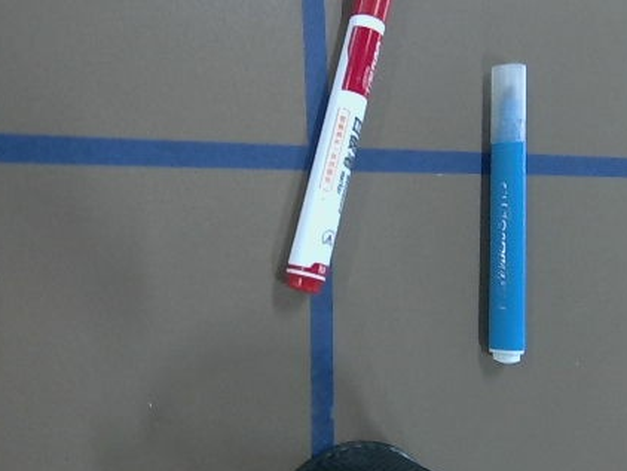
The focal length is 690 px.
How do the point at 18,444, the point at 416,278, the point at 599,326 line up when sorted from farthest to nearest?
the point at 599,326
the point at 416,278
the point at 18,444

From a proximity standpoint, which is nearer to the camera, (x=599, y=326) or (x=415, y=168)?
(x=415, y=168)

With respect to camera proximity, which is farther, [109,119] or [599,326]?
[599,326]

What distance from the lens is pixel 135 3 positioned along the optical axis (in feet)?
0.827

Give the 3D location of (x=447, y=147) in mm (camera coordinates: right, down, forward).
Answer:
(60, -39, 303)

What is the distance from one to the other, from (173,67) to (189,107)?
16 mm

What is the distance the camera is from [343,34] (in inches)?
11.21

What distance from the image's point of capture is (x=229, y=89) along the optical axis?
0.871 feet

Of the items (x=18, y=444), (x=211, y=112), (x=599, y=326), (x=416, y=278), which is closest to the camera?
(x=18, y=444)

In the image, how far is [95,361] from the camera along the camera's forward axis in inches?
9.67

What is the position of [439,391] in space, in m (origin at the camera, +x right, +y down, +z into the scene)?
(0.054, 0.068, 0.299)

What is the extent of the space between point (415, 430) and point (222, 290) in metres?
0.104

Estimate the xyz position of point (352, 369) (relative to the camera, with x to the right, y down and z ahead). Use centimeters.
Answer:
(1.6, 5.5, 28.4)

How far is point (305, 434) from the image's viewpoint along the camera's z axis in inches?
10.83

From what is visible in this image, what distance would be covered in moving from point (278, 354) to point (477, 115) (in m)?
0.139

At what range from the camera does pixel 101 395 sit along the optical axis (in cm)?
24.6

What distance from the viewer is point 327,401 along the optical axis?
0.915ft

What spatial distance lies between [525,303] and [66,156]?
207 millimetres

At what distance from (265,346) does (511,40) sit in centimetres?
18.1

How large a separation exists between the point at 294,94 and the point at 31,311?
0.415ft

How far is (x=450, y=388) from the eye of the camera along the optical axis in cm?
30.1

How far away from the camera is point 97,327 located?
246mm

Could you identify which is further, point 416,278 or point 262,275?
point 416,278
